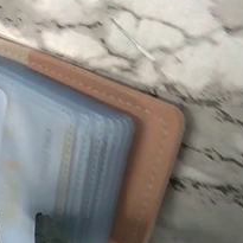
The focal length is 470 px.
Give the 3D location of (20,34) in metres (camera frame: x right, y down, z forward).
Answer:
(-0.034, -0.029, 0.158)

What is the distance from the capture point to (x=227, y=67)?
12.5cm

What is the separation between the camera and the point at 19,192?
151 mm

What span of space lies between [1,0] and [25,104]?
0.04 m

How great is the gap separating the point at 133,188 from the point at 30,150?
0.03 meters

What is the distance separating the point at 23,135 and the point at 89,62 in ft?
0.10

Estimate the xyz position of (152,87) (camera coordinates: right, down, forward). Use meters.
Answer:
(0.008, -0.010, 0.137)

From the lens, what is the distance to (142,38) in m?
0.14

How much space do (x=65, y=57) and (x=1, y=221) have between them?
0.203ft

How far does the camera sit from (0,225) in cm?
16.2

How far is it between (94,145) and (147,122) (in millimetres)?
16

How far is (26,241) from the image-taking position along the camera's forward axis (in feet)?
0.51

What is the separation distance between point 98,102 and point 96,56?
0.59 inches

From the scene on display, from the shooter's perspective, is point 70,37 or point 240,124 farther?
point 70,37

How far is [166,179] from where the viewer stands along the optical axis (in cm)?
13.7

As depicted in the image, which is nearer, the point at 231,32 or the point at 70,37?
the point at 231,32

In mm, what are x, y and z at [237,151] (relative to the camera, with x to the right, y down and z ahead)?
(30, 8, 129)

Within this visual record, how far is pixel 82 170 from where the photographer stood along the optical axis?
0.443 ft

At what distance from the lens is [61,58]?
15.1cm

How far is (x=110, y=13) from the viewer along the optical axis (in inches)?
5.42

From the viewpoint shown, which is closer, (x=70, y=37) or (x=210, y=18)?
(x=210, y=18)
